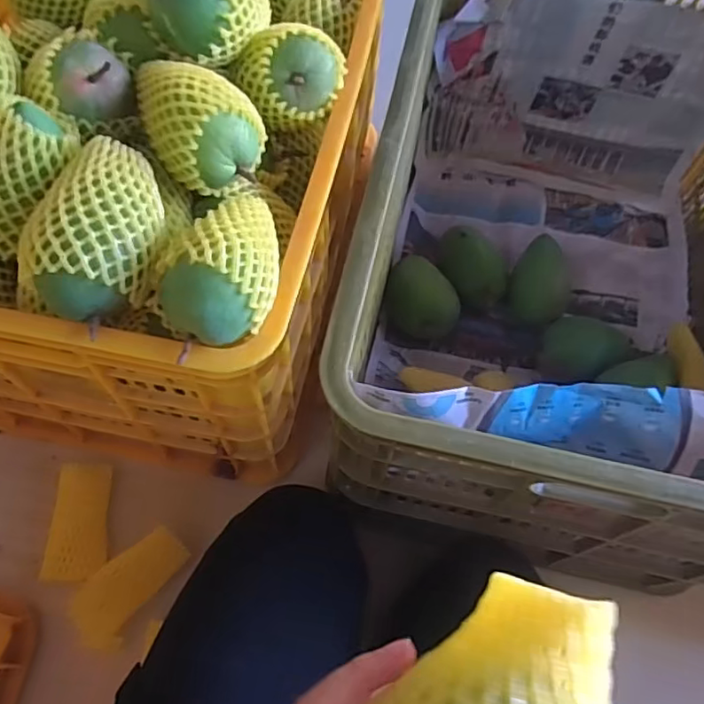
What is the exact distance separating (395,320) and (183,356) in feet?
1.19

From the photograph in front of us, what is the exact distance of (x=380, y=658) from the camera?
21.4cm

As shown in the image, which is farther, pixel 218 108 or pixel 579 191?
pixel 579 191

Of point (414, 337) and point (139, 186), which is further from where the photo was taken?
point (414, 337)

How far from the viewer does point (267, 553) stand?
1.679 ft

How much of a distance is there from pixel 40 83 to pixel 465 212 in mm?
558

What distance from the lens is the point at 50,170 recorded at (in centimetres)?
41.2

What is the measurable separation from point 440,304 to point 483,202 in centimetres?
22.9

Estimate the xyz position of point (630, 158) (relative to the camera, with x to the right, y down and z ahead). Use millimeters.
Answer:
(375, -260, 850)

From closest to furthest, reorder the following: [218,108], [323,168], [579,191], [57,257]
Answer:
[57,257], [218,108], [323,168], [579,191]

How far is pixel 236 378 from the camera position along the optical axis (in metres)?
0.43

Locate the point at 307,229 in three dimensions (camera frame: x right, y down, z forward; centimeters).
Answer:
(-3.6, -9.2, 45.0)

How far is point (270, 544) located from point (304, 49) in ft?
1.38

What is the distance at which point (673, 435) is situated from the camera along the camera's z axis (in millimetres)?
456

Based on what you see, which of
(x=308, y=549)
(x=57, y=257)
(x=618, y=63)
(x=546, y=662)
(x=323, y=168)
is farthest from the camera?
(x=618, y=63)

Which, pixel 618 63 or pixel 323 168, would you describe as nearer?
pixel 323 168

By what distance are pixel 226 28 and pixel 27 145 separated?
17.7 centimetres

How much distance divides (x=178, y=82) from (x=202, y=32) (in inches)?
2.33

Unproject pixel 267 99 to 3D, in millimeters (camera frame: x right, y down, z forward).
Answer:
(-72, -207, 496)

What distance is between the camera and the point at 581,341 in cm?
67.0

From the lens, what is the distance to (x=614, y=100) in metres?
0.79

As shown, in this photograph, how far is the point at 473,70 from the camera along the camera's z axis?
79.2cm

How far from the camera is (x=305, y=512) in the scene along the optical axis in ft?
1.78
